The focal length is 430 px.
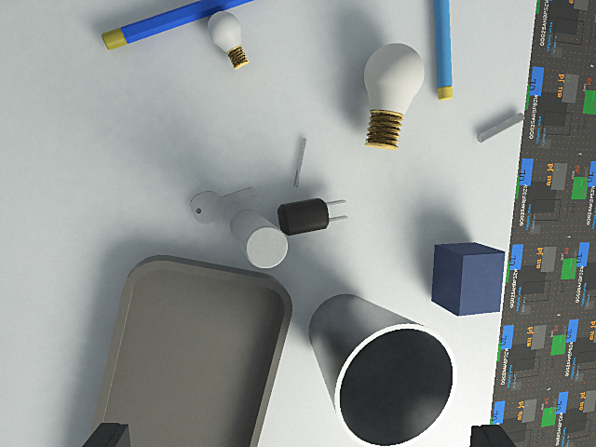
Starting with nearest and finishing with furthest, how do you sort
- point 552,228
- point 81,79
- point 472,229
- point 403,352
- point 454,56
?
point 81,79 < point 403,352 < point 454,56 < point 472,229 < point 552,228

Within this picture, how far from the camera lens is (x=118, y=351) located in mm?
306

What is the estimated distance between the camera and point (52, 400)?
0.310 metres

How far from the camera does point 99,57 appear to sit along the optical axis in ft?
0.928

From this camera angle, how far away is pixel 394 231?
1.188 feet

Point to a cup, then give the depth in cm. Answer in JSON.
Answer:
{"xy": [384, 372], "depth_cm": 33.6}

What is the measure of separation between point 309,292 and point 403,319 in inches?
3.75

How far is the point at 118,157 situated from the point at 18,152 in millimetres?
61

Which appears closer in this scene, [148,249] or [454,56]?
[148,249]

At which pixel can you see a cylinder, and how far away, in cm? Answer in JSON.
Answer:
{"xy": [259, 238], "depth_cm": 25.0}

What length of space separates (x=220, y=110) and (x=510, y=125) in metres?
0.248

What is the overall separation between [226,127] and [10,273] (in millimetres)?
179

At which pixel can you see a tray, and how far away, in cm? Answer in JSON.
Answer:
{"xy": [194, 354], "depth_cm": 32.9}

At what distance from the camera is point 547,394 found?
4.385 ft

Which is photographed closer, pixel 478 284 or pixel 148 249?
pixel 148 249

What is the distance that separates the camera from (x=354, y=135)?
33.9cm

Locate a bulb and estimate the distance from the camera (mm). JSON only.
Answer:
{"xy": [227, 36], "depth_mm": 283}

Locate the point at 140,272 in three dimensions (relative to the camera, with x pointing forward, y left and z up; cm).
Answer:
(29.5, 10.9, -3.4)

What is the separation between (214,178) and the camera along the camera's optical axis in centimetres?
31.5

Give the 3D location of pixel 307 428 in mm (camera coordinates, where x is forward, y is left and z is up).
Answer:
(370, -9, -179)

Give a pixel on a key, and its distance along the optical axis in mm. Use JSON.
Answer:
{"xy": [216, 204], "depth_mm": 315}

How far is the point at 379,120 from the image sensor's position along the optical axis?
312 millimetres

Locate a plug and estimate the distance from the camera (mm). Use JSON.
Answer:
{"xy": [305, 216], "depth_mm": 314}
